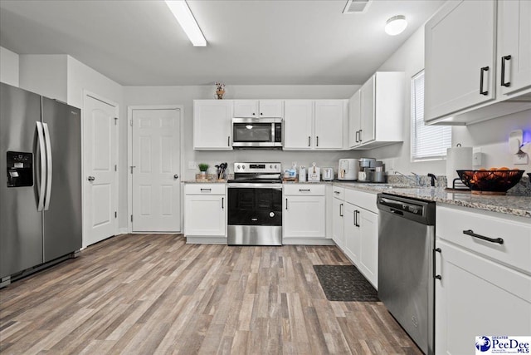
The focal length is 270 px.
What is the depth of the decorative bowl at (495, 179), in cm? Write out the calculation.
Edges: (456, 172), (524, 172)
Real size ≈ 37.9 cm
Size in the image = 524 - 456 = 68 px
Distance from the camera = focal length * real size / size in the image = 270 * 37.9 / 68 = 150.5 cm
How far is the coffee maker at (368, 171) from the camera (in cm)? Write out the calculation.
Edges: (366, 157), (366, 182)
Real size ≈ 31.7 cm
Size in the image = 182 - 157 = 25 px
Distance from the camera = focal length * real size / size in the image = 270 * 31.7 / 25 = 342.4 cm
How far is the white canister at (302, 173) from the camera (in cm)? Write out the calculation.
Edges: (302, 165), (302, 182)
Real size ≈ 25.5 cm
Size in the image = 182 - 165 = 17 px
Distance from the camera = focal length * real size / size in the image = 270 * 25.5 / 17 = 405.0 cm
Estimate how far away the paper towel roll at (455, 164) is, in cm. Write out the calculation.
Edges: (453, 146), (452, 188)
Real size ≈ 29.3 cm
Size in the image = sqrt((453 - 452)^2 + (188 - 146)^2) = 42 px
Distance from the camera = focal length * real size / size in the image = 270 * 29.3 / 42 = 188.4 cm
